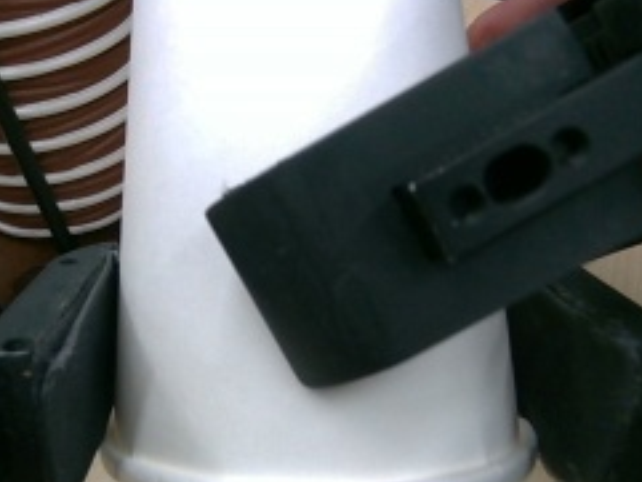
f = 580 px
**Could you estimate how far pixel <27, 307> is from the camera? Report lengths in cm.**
7.3 cm

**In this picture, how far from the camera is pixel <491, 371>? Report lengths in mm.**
79 mm

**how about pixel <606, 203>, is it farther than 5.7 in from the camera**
Nope

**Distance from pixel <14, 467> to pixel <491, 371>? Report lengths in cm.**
6.1 cm

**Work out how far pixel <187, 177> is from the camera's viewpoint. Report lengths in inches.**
3.0 in

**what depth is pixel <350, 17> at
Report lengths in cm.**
7.4 cm

